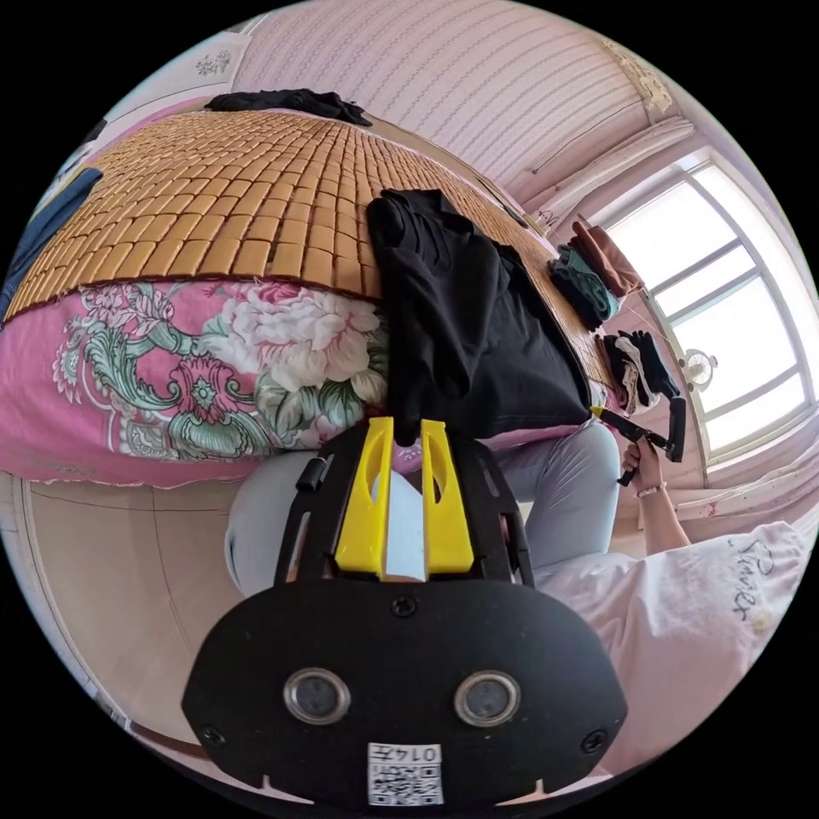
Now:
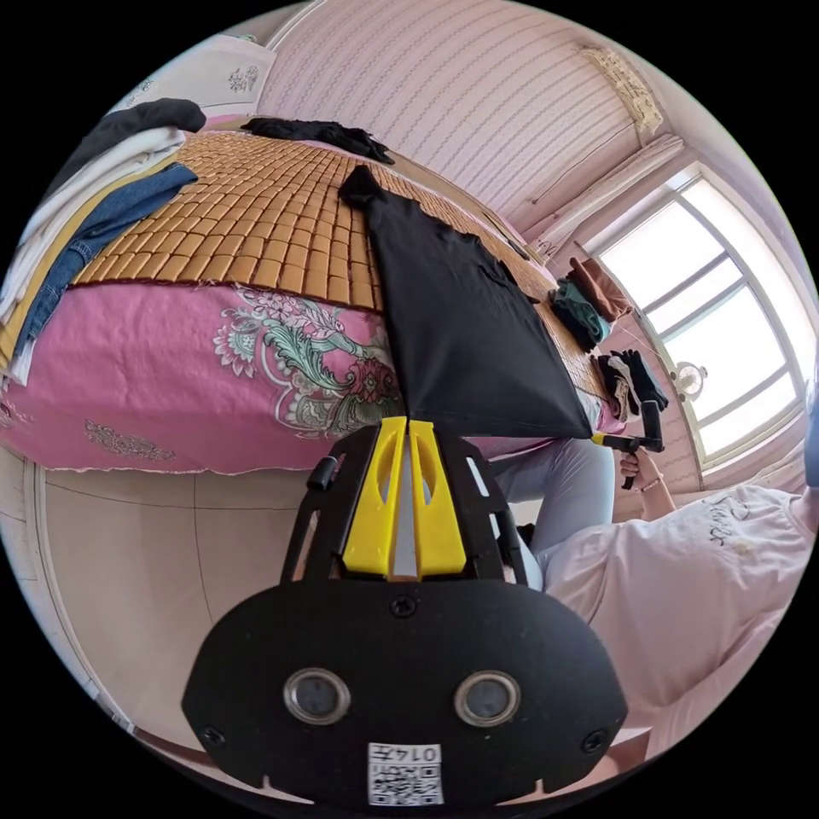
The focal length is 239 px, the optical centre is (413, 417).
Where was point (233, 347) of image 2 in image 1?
moved
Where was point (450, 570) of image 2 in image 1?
on the gripper
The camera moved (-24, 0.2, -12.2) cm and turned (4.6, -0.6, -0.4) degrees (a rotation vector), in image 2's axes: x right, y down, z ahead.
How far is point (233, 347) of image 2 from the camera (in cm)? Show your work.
Same point in image 1: it moved, so can't triangulate
Depth ~ 16.5 cm
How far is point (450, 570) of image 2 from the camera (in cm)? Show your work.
Same point in image 1: it moves with the camera, so can't triangulate
Depth ~ 5.9 cm
